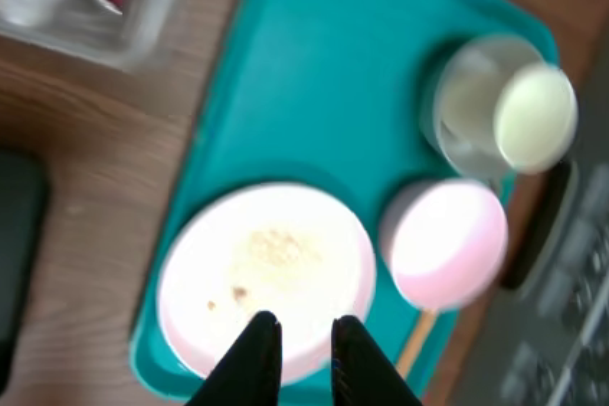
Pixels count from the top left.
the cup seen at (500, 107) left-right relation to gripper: Right
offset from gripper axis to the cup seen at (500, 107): Right 13.9 centimeters, down 3.6 centimeters
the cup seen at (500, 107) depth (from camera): 33.6 centimeters
